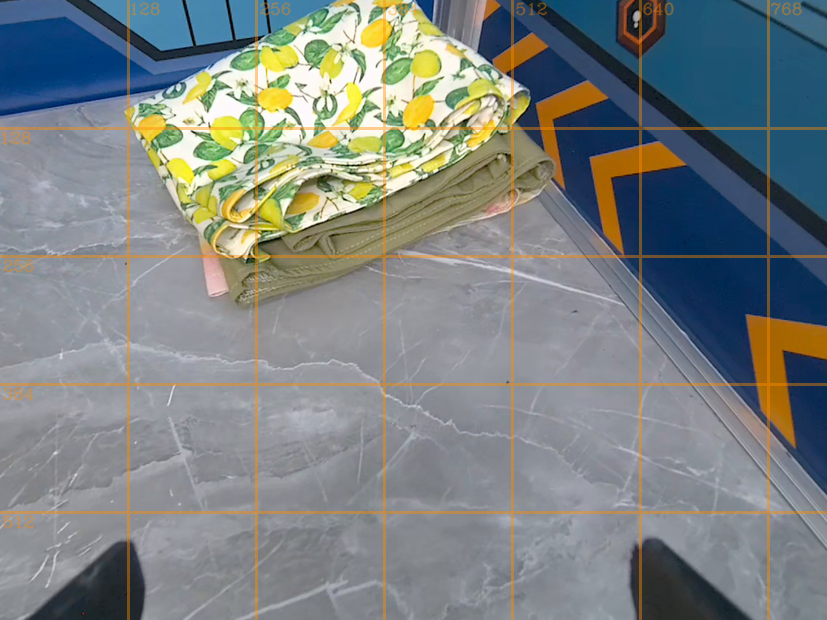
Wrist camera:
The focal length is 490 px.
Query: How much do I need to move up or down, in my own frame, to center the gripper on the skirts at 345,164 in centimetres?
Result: up 1.5
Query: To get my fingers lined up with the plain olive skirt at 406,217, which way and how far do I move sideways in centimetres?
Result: right 1.7
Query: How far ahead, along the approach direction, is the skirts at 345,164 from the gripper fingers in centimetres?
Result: 23.1
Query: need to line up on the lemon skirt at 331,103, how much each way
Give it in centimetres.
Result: left 3.3; up 3.9
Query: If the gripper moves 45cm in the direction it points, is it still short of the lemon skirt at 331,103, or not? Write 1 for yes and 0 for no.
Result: 0
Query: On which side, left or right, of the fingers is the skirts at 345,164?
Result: left
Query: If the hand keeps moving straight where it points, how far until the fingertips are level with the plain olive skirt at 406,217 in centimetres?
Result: 23.7
